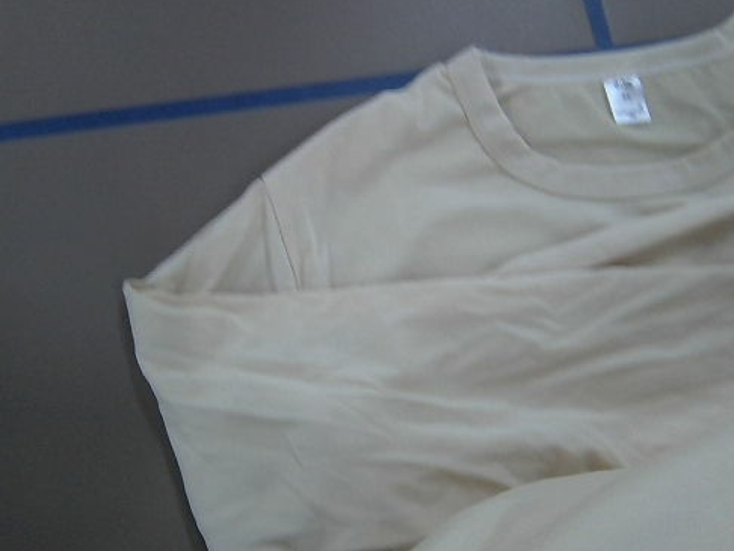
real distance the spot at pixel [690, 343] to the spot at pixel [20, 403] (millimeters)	328
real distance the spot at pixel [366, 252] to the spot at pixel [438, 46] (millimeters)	126
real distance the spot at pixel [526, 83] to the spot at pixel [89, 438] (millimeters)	290
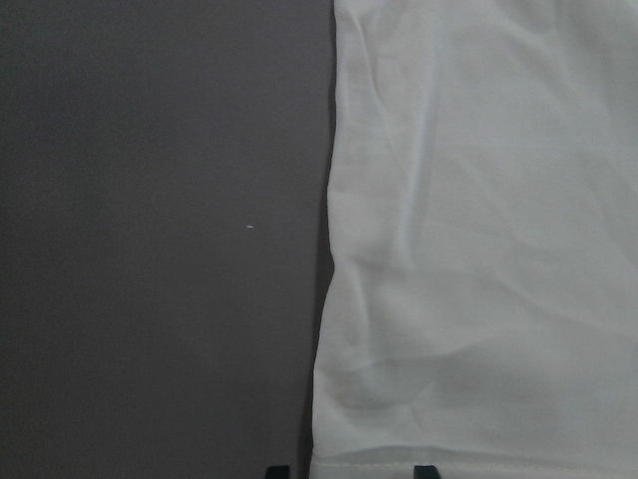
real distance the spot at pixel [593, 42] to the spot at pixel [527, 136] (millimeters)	48
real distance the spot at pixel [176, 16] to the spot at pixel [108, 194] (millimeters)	71
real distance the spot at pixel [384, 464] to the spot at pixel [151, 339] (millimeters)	93
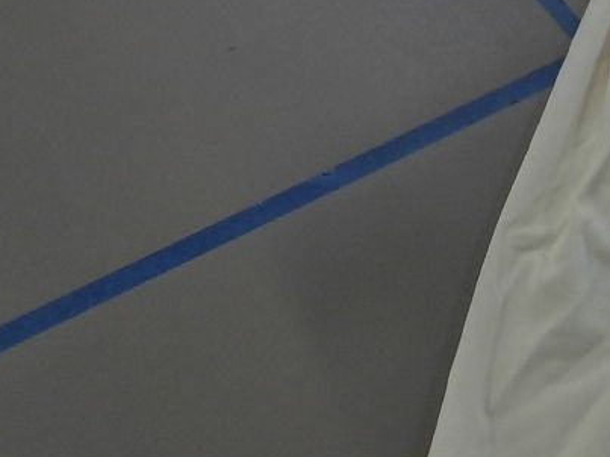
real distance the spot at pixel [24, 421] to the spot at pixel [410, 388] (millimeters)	141
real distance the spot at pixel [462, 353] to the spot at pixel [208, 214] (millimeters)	114
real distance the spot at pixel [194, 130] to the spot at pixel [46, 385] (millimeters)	118
